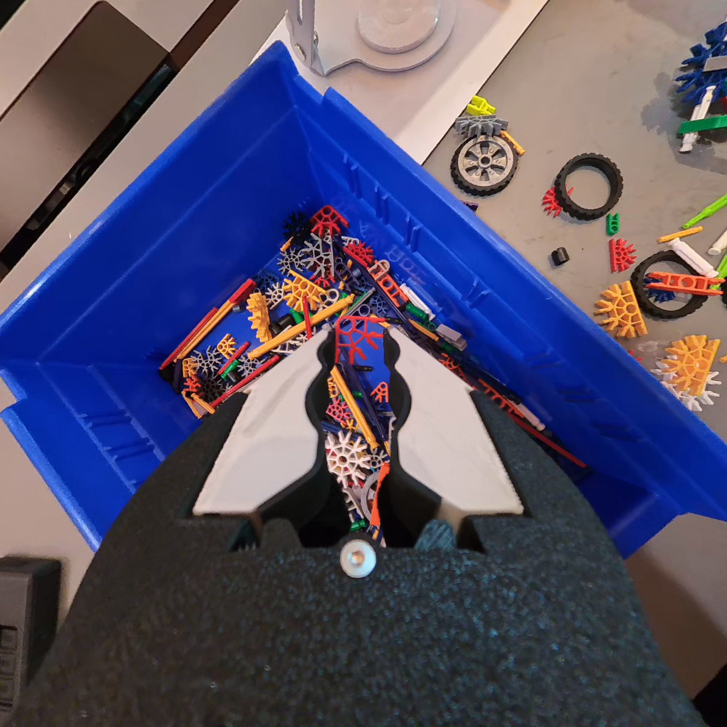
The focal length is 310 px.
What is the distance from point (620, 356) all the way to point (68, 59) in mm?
480

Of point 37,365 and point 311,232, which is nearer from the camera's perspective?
point 37,365

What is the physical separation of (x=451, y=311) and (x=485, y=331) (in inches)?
1.03

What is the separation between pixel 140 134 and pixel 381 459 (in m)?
0.34

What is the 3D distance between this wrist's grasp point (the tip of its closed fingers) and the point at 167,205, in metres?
0.12

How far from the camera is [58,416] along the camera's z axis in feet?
0.51

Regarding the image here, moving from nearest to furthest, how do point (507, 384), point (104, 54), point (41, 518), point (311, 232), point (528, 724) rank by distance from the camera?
point (528, 724), point (507, 384), point (311, 232), point (41, 518), point (104, 54)

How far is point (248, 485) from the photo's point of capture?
6.7 centimetres

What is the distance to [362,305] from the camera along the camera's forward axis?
22.0cm

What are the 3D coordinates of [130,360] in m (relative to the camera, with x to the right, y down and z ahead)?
(-0.163, -0.002, 0.214)

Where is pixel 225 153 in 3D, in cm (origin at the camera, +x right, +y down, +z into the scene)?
(-7.0, -10.7, 15.6)

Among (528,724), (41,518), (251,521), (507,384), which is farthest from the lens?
(41,518)

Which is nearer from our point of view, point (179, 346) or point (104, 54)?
point (179, 346)

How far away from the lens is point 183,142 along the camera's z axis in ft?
0.46

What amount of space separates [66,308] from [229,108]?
129 mm

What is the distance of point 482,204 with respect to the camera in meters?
0.23

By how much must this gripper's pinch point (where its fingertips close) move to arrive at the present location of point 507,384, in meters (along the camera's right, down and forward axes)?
(0.097, 0.030, 0.053)

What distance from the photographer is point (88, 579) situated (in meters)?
0.05

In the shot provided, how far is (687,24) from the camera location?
0.22 m

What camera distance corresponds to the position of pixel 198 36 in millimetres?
263

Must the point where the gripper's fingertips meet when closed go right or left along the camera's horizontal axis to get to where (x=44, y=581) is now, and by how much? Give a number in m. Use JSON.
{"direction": "left", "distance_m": 0.241}

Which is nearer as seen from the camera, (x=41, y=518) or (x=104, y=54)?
(x=41, y=518)

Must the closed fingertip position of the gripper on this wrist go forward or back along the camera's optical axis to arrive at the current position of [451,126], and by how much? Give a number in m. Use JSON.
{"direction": "forward", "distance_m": 0.080}

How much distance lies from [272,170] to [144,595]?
20.2 centimetres

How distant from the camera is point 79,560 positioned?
241 millimetres

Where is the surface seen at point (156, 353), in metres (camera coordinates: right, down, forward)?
(-0.154, -0.007, 0.226)

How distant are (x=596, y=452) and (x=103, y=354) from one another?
307mm
